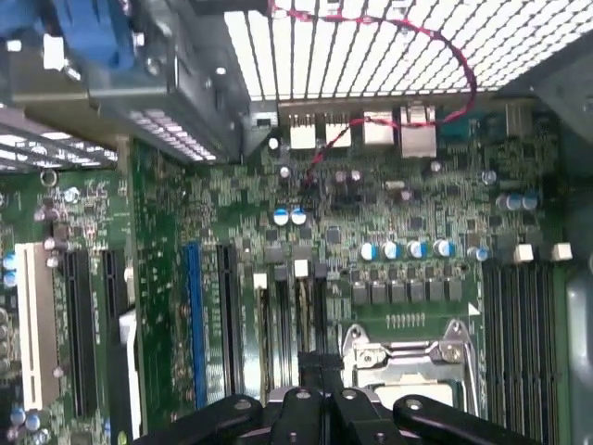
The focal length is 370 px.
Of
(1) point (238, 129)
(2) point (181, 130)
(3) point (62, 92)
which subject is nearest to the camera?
(3) point (62, 92)

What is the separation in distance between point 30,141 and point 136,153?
4.4 cm

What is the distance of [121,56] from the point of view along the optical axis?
0.275ft

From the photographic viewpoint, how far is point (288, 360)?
7.80 inches

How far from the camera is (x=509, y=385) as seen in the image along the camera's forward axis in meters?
0.20

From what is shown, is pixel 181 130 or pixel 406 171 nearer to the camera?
pixel 181 130

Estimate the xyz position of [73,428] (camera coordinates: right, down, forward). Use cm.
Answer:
(-12.2, 11.1, 20.1)

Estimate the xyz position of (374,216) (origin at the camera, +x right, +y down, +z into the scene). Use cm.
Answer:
(4.4, -0.6, 20.1)

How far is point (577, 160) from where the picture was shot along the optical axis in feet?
0.62

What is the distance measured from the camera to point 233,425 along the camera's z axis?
9.6cm

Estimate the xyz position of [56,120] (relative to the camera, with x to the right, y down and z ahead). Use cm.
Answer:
(-7.0, -3.1, 10.6)

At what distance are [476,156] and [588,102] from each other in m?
0.07

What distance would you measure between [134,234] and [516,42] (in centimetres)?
14.4

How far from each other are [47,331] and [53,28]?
0.538 feet

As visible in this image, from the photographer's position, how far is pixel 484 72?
0.14 metres

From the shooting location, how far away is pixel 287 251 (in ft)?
0.66

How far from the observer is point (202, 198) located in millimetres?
201

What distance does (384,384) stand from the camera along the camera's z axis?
0.643 ft

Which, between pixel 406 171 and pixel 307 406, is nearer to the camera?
pixel 307 406

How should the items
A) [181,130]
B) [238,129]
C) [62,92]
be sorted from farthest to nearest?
[238,129] > [181,130] > [62,92]

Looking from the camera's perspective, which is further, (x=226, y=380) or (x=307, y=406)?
(x=226, y=380)

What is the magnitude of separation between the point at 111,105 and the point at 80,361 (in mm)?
157
